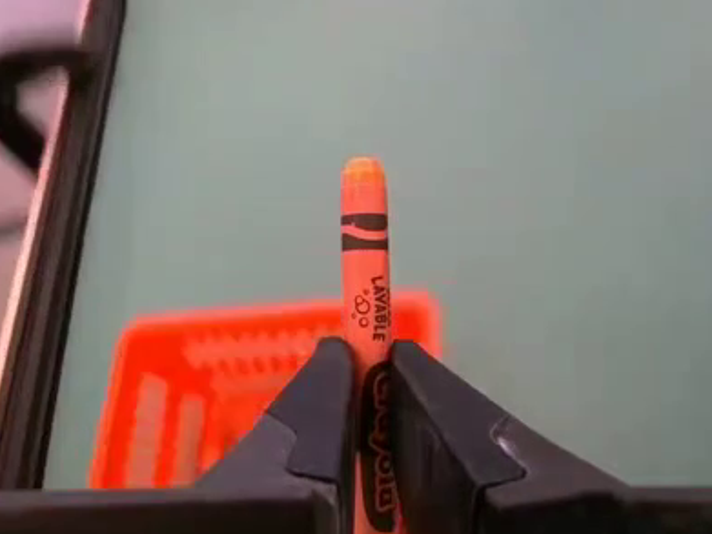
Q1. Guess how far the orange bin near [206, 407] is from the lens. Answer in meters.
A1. 0.235

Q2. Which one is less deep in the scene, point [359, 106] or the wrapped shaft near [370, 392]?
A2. wrapped shaft near [370, 392]

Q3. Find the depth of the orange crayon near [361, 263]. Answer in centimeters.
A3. 9.9

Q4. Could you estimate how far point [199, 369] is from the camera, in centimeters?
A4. 22.8

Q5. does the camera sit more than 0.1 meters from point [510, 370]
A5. yes

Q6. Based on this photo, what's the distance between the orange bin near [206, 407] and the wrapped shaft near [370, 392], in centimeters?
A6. 15.7

